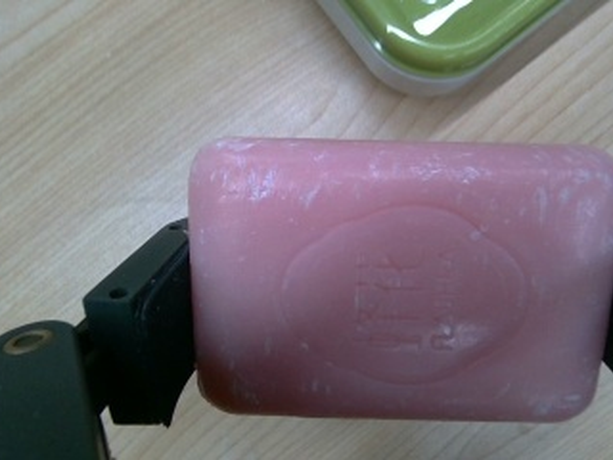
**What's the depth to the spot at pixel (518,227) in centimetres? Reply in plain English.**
Seen from the camera, the spot at pixel (518,227) lies at a depth of 7 cm.

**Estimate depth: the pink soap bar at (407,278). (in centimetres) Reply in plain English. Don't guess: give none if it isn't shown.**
The distance from the camera to the pink soap bar at (407,278) is 7 cm.

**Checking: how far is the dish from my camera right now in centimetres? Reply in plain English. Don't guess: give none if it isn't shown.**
The depth of the dish is 10 cm.

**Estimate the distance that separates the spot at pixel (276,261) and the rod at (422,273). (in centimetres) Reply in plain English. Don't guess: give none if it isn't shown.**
none

